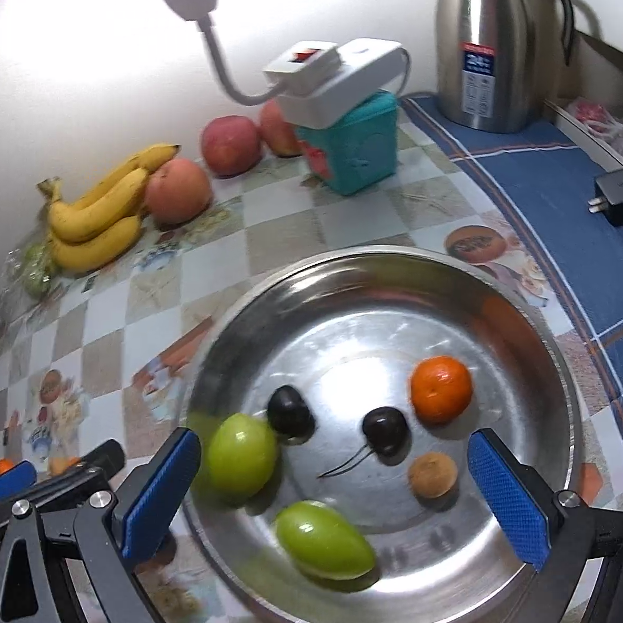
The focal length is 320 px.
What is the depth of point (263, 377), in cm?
21.1
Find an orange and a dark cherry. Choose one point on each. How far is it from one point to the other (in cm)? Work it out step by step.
Orange: pixel (439, 382), depth ≈ 15.9 cm
Dark cherry: pixel (384, 427), depth ≈ 16.7 cm
Offset across the image ≈ 3.7 cm
Depth offset = 16.7 − 15.9 = 0.8 cm
Total distance = √(offset across the image² + depth offset²) = √(3.7² + 0.8²) = 3.8 cm
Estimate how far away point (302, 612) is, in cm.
12.3
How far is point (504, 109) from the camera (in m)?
0.27
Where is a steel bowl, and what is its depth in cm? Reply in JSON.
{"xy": [343, 325], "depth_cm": 21.7}
